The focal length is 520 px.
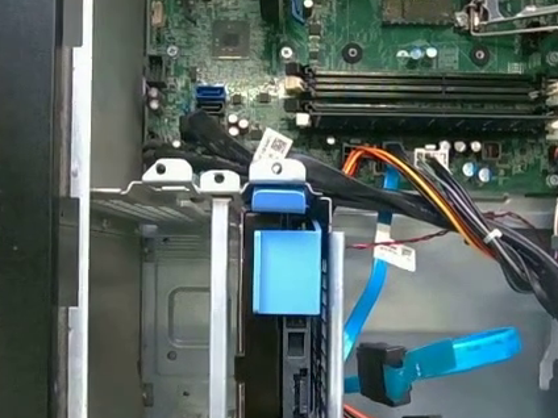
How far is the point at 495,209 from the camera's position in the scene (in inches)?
12.29

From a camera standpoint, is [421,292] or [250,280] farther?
[421,292]

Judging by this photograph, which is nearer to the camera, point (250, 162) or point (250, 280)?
point (250, 280)

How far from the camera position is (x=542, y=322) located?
0.316m

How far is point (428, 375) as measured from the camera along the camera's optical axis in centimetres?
19.4

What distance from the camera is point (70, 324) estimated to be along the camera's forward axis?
0.492 feet

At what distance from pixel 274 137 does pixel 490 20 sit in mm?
163

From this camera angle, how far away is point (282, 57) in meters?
0.312

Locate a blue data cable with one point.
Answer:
[440,359]

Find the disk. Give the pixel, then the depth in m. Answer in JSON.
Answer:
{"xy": [284, 329], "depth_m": 0.164}

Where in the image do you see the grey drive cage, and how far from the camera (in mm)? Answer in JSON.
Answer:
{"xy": [178, 314], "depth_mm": 312}

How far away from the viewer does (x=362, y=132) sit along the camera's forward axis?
1.001 ft

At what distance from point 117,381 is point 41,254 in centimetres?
12.9

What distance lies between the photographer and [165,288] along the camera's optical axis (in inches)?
12.34

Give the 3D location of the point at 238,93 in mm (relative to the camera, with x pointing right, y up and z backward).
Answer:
(-23, 66, -309)

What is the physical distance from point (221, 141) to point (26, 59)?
0.109m

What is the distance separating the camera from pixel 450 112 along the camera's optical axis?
303 millimetres

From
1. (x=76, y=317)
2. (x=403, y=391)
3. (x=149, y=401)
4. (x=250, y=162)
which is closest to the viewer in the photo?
(x=76, y=317)

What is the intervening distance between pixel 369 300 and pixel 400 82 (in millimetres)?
132

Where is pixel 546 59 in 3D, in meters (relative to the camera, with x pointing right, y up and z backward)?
(0.157, 0.087, -0.312)
